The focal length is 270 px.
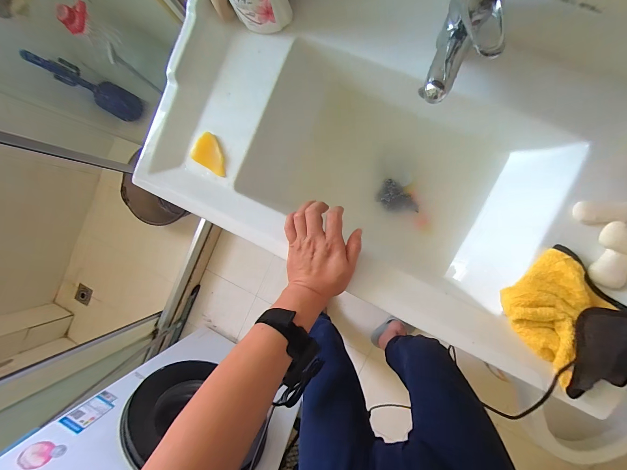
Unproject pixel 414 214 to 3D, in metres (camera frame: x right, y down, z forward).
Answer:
(0.196, -0.039, 0.525)

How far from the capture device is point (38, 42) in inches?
36.96

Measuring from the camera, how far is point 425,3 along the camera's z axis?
394mm

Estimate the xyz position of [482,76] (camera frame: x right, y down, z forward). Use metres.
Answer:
(0.259, -0.244, 0.416)

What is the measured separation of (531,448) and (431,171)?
146.9cm

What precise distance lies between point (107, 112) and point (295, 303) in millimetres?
1433

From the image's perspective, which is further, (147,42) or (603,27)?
(147,42)

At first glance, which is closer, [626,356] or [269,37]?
[626,356]

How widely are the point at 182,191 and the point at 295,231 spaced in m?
0.220

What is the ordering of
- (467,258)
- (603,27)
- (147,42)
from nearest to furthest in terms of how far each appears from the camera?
(603,27) < (467,258) < (147,42)

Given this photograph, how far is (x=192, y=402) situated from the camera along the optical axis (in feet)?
0.850

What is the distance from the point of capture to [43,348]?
65.93 inches

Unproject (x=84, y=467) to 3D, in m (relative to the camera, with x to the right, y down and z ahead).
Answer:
(-0.635, 0.644, 0.750)

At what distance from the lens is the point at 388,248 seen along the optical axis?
21.12 inches

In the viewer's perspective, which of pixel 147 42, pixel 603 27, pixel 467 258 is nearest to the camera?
pixel 603 27

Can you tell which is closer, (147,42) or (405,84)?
(405,84)

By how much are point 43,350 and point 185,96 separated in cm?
209.6

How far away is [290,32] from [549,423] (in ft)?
3.995

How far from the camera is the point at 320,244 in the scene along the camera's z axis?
1.285 ft

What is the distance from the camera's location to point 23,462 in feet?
2.156

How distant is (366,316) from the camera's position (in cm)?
125.6

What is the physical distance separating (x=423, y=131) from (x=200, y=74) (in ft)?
1.326

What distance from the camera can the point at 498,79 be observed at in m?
0.408
